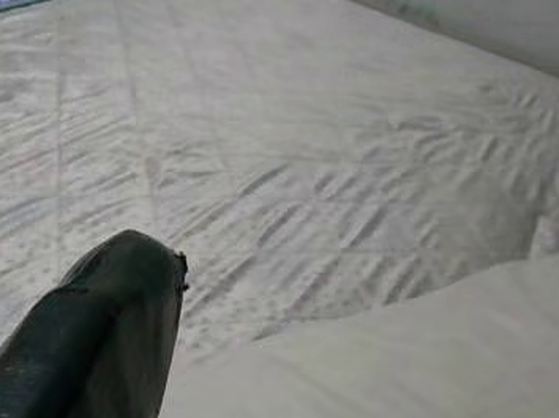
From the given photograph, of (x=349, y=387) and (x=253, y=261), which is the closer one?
(x=349, y=387)

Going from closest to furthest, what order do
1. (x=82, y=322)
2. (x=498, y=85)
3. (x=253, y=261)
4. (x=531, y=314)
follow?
1. (x=82, y=322)
2. (x=531, y=314)
3. (x=253, y=261)
4. (x=498, y=85)

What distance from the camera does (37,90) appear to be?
0.868 m

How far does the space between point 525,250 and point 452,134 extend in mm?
261

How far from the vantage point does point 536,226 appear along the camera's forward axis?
0.790 m

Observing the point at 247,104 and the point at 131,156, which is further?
the point at 247,104

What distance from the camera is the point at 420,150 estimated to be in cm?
89.6

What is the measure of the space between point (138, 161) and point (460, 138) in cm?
46.7

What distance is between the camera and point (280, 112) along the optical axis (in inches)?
36.25

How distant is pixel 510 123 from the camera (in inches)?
39.84

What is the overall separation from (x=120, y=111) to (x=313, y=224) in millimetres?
310

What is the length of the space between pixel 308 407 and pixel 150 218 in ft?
1.224

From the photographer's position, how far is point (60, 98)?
33.91 inches

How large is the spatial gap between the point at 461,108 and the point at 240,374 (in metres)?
0.758

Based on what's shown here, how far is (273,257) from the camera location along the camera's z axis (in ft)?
2.177

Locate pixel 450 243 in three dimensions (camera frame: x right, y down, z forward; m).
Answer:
(0.197, 0.040, 0.730)

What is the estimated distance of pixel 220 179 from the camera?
76.3 cm

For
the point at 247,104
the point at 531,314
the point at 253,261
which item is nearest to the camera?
the point at 531,314

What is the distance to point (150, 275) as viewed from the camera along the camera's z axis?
87 mm

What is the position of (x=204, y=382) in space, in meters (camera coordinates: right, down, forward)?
(-0.046, 0.108, 0.404)

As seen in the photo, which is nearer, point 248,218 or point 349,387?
point 349,387

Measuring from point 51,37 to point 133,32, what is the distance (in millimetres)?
126

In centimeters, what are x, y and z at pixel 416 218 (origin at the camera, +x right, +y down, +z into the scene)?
(16.3, 1.1, 76.0)
